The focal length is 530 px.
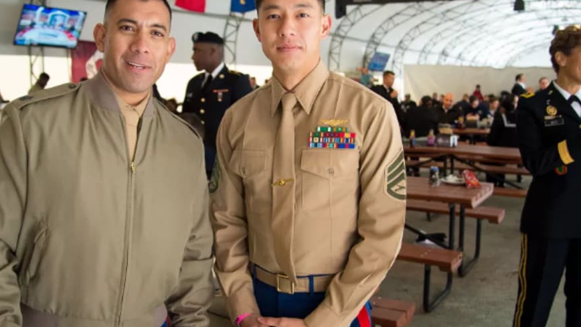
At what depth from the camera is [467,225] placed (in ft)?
21.5

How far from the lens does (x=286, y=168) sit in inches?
59.6

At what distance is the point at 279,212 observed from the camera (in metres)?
1.51

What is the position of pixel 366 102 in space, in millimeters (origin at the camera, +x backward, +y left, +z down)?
(-1529, -215, -172)

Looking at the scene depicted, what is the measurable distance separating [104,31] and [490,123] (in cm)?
1202

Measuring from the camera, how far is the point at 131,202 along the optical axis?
1.39m

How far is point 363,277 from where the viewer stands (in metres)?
1.45

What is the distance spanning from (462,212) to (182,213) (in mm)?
3788

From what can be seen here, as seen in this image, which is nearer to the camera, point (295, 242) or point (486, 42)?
point (295, 242)

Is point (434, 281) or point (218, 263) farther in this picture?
point (434, 281)

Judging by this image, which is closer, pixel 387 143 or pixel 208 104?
pixel 387 143

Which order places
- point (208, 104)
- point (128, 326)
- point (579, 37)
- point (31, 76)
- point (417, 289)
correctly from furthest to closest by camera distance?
1. point (31, 76)
2. point (208, 104)
3. point (417, 289)
4. point (579, 37)
5. point (128, 326)

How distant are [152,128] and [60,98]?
254 millimetres

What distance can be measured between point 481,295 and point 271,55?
347 cm

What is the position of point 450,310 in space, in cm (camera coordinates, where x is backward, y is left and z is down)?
(-401, -118, 109)

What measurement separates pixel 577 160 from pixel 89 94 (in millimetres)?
2236

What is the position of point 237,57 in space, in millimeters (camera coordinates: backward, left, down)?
(-17236, 1715, -3420)

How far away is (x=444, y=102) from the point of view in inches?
506

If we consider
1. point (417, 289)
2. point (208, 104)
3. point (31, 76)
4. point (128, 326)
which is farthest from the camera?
point (31, 76)

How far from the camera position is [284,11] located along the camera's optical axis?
1.47m

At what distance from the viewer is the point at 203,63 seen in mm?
5237

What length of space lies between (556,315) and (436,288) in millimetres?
884

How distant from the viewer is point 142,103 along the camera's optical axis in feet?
4.95
